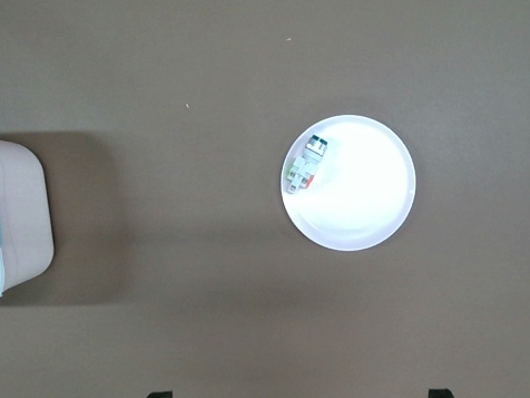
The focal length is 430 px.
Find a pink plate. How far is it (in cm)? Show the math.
Position in the image: (360, 206)
Opposite edges: (300, 231), (396, 135)
Size in pixels = √((396 - 300)² + (231 - 135)²) = 136 px
Physical size ≈ 18.8 cm
Depth = focal length · physical size / size in pixels = 430 · 18.8 / 136 = 59.4 cm
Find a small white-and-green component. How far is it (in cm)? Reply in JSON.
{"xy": [305, 165], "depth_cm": 57.8}
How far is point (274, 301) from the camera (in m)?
0.644
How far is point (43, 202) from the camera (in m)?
0.615
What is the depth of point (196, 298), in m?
0.648
